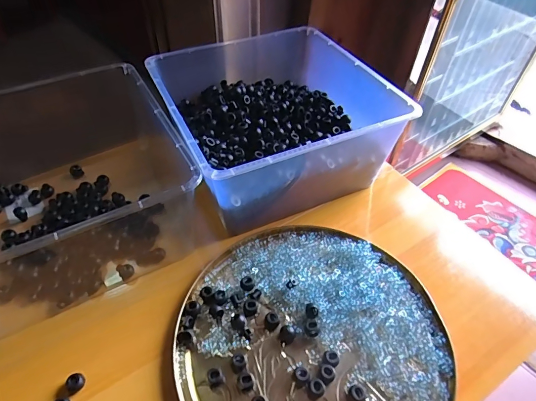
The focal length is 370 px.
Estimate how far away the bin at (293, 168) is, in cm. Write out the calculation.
Edge pixels: (205, 181), (418, 104)
Physical span ≈ 35.6 cm
Span in pixels = sqrt((418 - 205)^2 + (181 - 104)^2) = 226 px
Depth = focal length * physical span / span in pixels = 370 * 35.6 / 226 = 58.3 cm
